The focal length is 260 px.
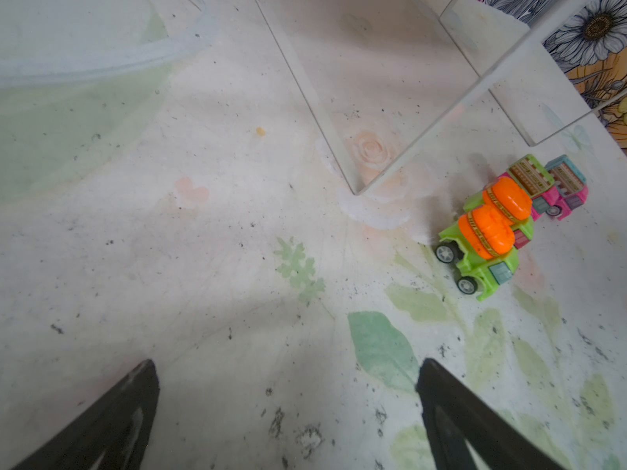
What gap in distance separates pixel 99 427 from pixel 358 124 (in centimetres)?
20.9

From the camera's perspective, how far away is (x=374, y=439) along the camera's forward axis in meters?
0.12

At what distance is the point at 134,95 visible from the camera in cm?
13.2

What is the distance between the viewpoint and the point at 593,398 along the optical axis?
0.672 feet

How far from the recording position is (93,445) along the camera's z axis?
6.0cm

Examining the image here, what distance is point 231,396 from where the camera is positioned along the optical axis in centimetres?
10.5

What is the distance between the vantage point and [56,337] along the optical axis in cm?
8.6

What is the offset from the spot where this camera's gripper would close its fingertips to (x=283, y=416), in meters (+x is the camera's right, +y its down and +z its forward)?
(-0.004, 0.022, 0.016)

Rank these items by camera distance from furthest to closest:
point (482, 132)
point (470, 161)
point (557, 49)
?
point (557, 49) > point (482, 132) > point (470, 161)

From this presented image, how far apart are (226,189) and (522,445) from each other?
0.444ft

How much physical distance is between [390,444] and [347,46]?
0.28m

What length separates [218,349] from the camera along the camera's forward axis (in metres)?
0.11

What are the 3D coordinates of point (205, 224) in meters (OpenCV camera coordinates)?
(-0.053, -0.005, 0.124)

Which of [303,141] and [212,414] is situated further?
[303,141]

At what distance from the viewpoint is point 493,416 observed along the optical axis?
0.07m

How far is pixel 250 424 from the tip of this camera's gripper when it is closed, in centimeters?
2.9

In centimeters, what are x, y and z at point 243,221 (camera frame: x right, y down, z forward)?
(-3.7, -0.7, 13.4)

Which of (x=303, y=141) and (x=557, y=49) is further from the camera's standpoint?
(x=557, y=49)

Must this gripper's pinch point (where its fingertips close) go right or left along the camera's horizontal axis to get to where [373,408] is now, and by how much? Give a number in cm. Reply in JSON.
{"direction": "right", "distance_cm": 3.7}

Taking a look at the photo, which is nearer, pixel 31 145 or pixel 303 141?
pixel 31 145

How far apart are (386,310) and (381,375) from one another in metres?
0.03

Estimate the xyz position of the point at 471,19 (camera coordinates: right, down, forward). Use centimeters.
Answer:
(24.8, -31.9, 43.2)

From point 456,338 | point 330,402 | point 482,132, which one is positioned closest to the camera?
point 330,402

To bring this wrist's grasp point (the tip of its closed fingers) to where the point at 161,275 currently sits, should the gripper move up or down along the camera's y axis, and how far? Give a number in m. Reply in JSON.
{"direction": "up", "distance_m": 0.032}

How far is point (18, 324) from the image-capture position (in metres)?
0.08

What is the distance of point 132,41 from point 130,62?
17 mm

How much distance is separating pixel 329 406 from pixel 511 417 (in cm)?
11.8
